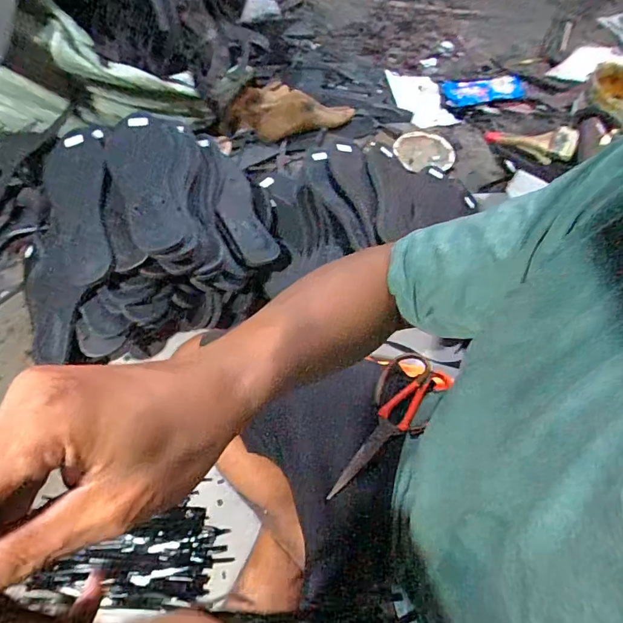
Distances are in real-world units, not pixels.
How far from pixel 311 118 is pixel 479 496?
0.896 metres

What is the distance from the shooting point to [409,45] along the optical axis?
1248 millimetres

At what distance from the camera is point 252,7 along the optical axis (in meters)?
1.265

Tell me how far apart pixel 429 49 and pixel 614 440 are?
4.301ft

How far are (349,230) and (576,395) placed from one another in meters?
0.523

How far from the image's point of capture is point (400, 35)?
1255 millimetres

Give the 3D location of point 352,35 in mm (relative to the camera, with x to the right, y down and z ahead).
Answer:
(115, -766, 1262)

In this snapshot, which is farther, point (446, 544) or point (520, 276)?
point (446, 544)

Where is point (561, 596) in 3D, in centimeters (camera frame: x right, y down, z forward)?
(13.1, 14.9, 23.8)

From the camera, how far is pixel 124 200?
647 mm

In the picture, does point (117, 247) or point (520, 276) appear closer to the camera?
point (520, 276)

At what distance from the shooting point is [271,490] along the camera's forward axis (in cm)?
56.6

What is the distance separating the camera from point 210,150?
762mm

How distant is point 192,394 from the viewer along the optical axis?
0.207m

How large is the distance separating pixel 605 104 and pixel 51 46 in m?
1.056

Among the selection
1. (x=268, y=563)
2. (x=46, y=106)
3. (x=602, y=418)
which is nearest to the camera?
(x=602, y=418)

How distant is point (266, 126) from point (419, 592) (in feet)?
2.968

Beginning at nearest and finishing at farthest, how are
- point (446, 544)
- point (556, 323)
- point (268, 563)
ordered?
point (556, 323) → point (446, 544) → point (268, 563)

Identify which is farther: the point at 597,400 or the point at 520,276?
the point at 520,276

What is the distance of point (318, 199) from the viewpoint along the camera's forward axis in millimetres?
755

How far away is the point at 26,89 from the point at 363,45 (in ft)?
2.731

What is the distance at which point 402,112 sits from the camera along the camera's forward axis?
1.121 meters

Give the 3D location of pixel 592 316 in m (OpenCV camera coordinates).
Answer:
(0.147, 0.003, 0.238)
